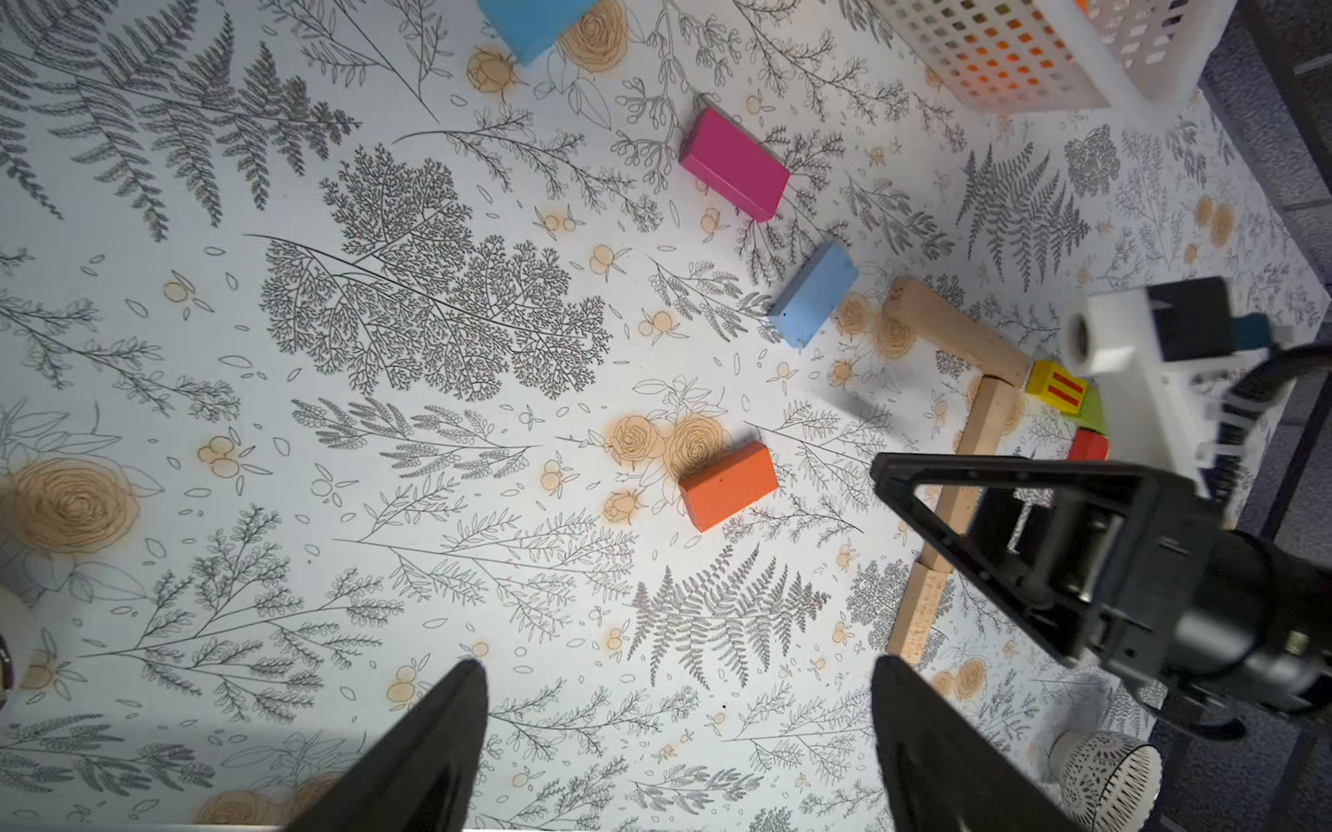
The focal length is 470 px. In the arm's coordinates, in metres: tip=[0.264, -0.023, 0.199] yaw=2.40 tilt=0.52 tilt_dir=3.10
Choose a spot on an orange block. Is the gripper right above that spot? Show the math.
Orange block: pixel (737, 480)
Going straight down, the gripper lands at: (543, 463)
Gap right in the picture ≈ 0.115 m
Gap up in the picture ≈ -0.017 m
Picture right, in the arm's axes = (cos(yaw), sin(yaw)) = (cos(2.40), sin(2.40)) = (-0.737, 0.675)
Picture up, in the arm's axes = (-sin(yaw), cos(yaw)) = (-0.675, -0.737)
Move = gap right · picture right + gap up · picture up = 0.115 · (-0.737, 0.675) + (-0.017) · (-0.675, -0.737) = (-0.073, 0.090) m
Target = tip + move = (0.264, -0.023) + (-0.073, 0.090) = (0.191, 0.067) m
Distance to move = √((-0.073)² + 0.090²) = 0.116 m
Lined up (within 0.02 m)? 0.116 ≥ 0.02, so no
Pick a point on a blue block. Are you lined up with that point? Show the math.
Blue block: pixel (825, 279)
Going straight down, the gripper lands at: (543, 463)
Gap right in the picture ≈ 0.174 m
Gap up in the picture ≈ 0.099 m
Picture right, in the arm's axes = (cos(yaw), sin(yaw)) = (cos(2.40), sin(2.40)) = (-0.737, 0.675)
Picture up, in the arm's axes = (-sin(yaw), cos(yaw)) = (-0.675, -0.737)
Move = gap right · picture right + gap up · picture up = 0.174 · (-0.737, 0.675) + 0.099 · (-0.675, -0.737) = (-0.195, 0.044) m
Target = tip + move = (0.264, -0.023) + (-0.195, 0.044) = (0.069, 0.021) m
Distance to move = √((-0.195)² + 0.044²) = 0.200 m
Lined up (within 0.02 m)? 0.200 ≥ 0.02, so no
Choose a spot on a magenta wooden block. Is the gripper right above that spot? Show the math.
Magenta wooden block: pixel (723, 157)
Going straight down, the gripper lands at: (543, 463)
Gap right in the picture ≈ 0.099 m
Gap up in the picture ≈ 0.157 m
Picture right, in the arm's axes = (cos(yaw), sin(yaw)) = (cos(2.40), sin(2.40)) = (-0.737, 0.675)
Picture up, in the arm's axes = (-sin(yaw), cos(yaw)) = (-0.675, -0.737)
Move = gap right · picture right + gap up · picture up = 0.099 · (-0.737, 0.675) + 0.157 · (-0.675, -0.737) = (-0.179, -0.049) m
Target = tip + move = (0.264, -0.023) + (-0.179, -0.049) = (0.085, -0.072) m
Distance to move = √((-0.179)² + (-0.049)²) = 0.186 m
Lined up (within 0.02 m)? 0.186 ≥ 0.02, so no
